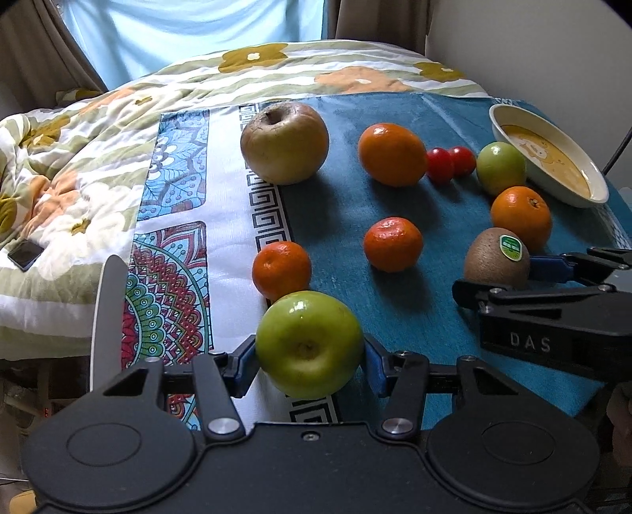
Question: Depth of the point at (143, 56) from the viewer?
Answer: 1.006 m.

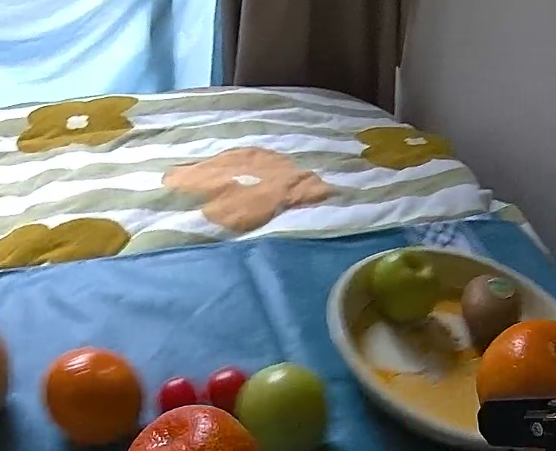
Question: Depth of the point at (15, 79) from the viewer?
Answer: 1.516 m.

